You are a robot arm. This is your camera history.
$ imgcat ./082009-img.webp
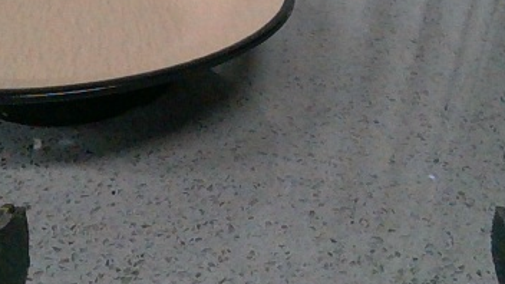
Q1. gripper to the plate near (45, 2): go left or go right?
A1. Left

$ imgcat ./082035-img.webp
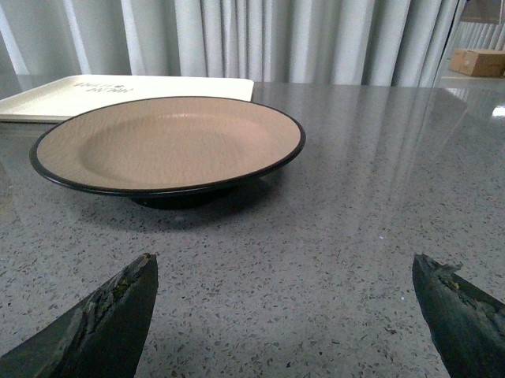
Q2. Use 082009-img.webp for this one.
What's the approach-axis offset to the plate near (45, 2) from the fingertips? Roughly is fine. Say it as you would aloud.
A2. Two hundred twenty-nine millimetres

